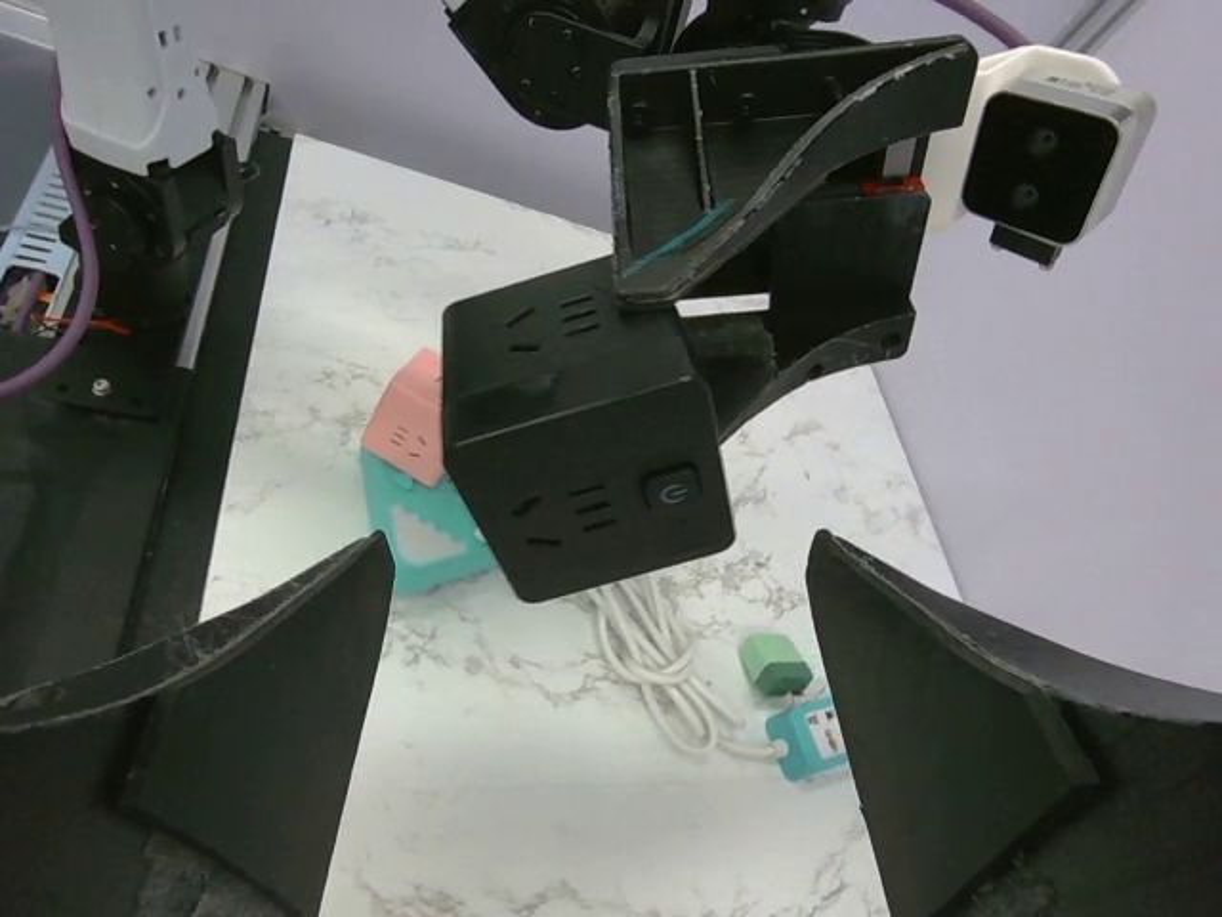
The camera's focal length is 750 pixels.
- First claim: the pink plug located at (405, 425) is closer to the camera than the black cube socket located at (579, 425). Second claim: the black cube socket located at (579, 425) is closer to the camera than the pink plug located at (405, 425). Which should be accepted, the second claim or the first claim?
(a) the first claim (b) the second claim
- b
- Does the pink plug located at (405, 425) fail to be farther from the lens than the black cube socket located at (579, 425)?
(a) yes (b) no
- b
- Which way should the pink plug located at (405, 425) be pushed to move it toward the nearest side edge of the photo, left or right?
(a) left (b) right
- a
